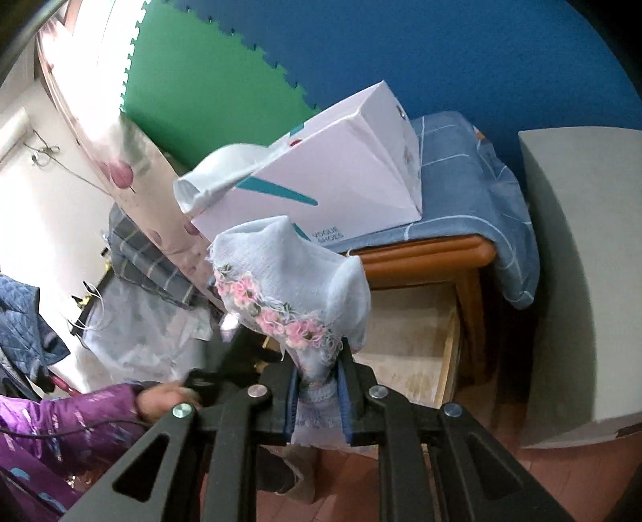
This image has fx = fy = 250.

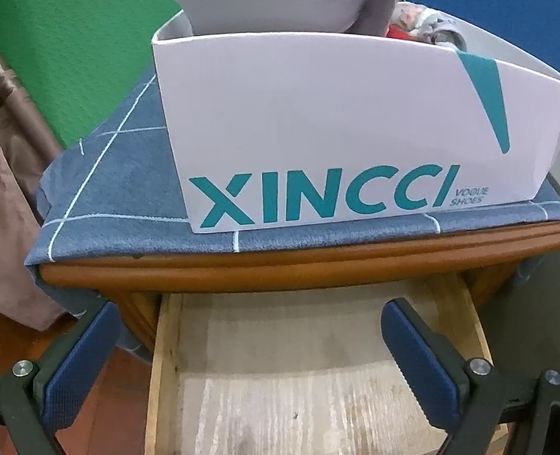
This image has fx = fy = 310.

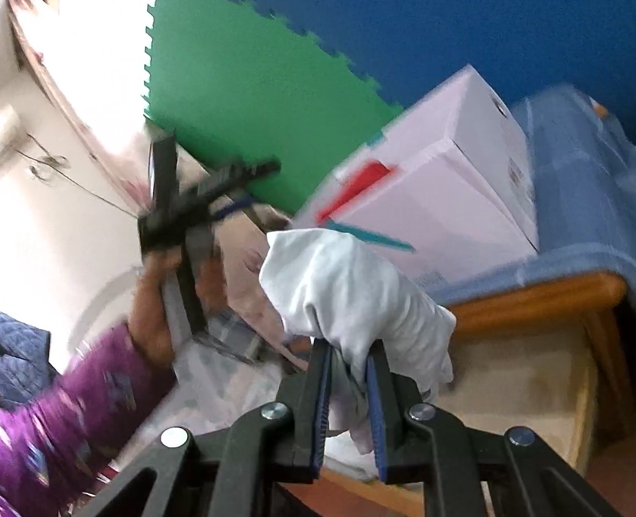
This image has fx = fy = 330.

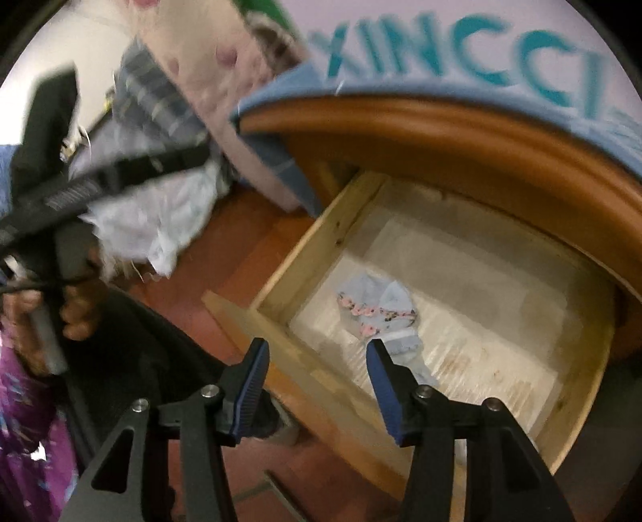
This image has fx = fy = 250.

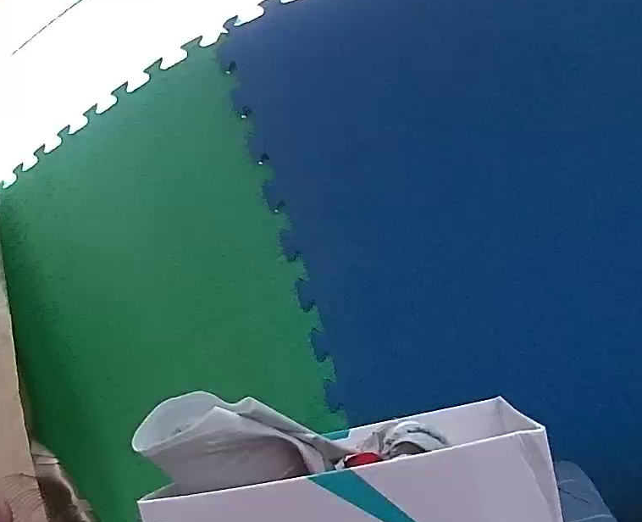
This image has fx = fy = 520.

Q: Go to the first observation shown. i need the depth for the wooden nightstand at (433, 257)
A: 7.6 inches.
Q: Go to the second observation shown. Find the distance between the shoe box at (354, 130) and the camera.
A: 5.7 inches.
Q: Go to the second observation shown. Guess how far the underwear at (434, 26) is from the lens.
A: 7.0 inches.
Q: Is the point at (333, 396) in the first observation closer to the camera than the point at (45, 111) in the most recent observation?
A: Yes.
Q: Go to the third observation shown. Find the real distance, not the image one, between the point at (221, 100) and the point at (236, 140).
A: 5.7 inches.
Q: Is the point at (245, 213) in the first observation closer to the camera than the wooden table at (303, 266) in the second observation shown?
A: No.
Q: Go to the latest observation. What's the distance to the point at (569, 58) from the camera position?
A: 23.8 inches.
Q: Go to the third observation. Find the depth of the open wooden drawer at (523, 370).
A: 14.5 inches.
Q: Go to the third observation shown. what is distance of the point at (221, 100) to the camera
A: 30.1 inches.
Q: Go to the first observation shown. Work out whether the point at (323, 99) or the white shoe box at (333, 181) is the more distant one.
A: The point at (323, 99).
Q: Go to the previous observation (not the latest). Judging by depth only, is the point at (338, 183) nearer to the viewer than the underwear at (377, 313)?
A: No.
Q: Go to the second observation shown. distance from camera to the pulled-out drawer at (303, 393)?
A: 12.8 inches.
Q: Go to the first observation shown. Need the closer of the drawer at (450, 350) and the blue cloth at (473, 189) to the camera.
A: The blue cloth.
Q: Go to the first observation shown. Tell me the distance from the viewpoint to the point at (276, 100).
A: 20.4 inches.
